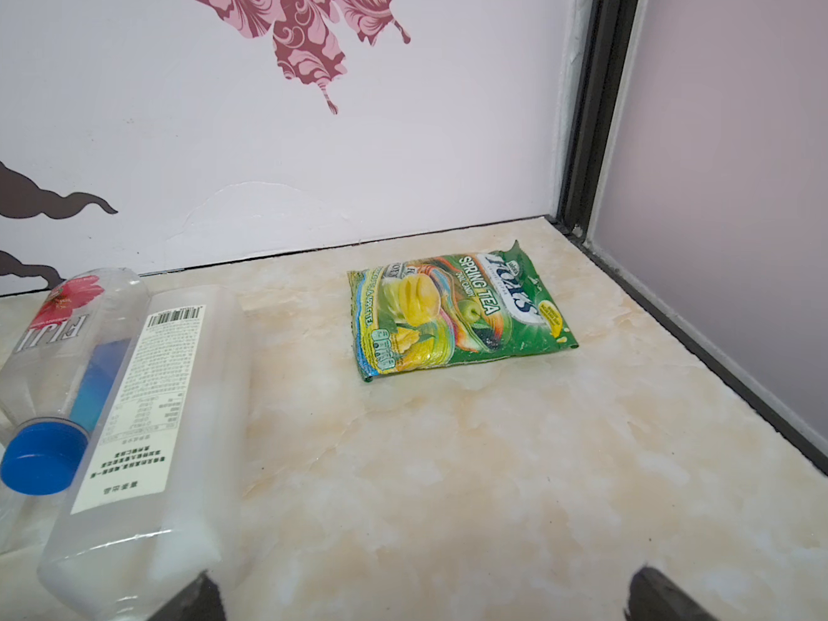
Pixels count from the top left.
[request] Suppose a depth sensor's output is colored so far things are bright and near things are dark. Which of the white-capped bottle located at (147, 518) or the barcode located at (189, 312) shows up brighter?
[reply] The barcode
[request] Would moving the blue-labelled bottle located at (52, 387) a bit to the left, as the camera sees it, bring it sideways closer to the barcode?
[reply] No
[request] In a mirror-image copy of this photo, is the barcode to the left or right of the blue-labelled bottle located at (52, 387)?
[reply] Left
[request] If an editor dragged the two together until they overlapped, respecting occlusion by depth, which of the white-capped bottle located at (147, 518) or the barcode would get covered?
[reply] The barcode
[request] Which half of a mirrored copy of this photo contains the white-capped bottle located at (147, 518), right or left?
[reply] Right
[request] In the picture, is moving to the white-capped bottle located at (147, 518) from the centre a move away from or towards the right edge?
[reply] Away from
